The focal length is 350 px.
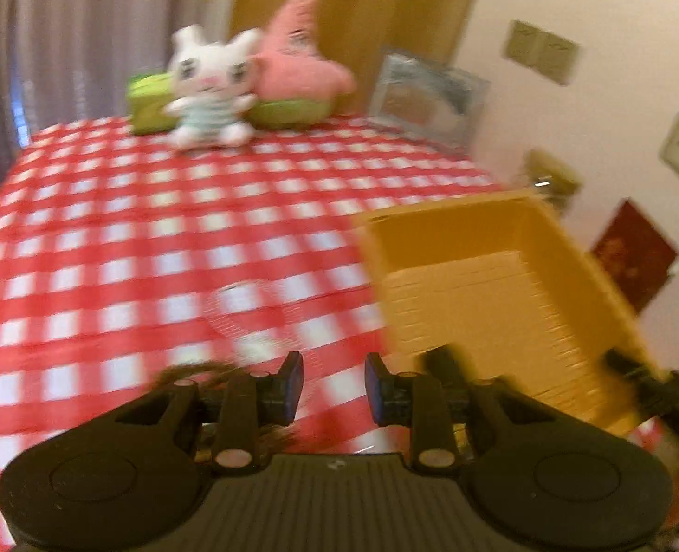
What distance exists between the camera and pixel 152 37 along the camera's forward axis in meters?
0.928

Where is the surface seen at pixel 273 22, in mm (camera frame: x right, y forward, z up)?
(-107, 444, 410)

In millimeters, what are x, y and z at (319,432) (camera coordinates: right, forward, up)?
(-14, 220, -108)

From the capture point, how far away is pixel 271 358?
25.4 cm

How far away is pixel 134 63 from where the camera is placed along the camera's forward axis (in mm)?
969

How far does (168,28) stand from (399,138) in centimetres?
105.1

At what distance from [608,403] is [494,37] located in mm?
685

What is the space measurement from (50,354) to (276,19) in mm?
550

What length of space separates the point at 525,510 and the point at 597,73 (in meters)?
0.632

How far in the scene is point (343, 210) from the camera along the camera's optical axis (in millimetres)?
413

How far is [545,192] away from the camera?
394 millimetres

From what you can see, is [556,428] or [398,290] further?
[398,290]

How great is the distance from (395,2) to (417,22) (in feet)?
0.226

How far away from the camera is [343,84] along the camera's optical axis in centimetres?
54.8

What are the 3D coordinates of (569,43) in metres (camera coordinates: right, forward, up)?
(0.398, 0.393, 0.399)

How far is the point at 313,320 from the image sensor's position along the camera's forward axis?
0.949 ft

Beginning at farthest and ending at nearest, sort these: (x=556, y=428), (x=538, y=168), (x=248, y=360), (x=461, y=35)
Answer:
(x=461, y=35)
(x=538, y=168)
(x=248, y=360)
(x=556, y=428)

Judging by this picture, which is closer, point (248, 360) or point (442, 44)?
point (248, 360)

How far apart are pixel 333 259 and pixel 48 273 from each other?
28.6cm

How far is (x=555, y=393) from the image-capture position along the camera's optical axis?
0.796 ft

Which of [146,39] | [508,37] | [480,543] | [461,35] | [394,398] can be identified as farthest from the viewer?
[146,39]

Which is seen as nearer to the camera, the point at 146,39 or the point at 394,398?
the point at 394,398

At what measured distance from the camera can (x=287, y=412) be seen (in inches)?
3.55
